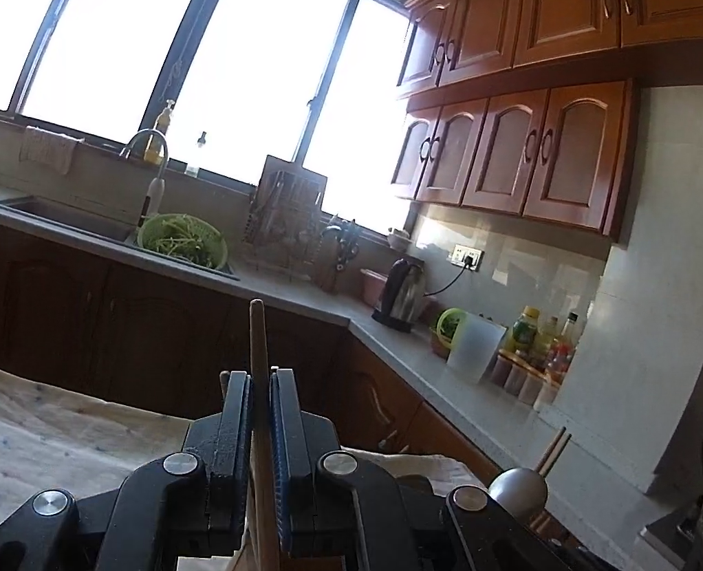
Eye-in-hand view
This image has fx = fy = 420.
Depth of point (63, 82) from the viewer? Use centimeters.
138.7

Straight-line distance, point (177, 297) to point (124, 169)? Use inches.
27.3

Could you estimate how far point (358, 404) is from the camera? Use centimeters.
111.7

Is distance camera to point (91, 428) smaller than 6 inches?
No.

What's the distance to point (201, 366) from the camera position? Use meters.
1.169

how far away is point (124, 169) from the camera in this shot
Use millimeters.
1410

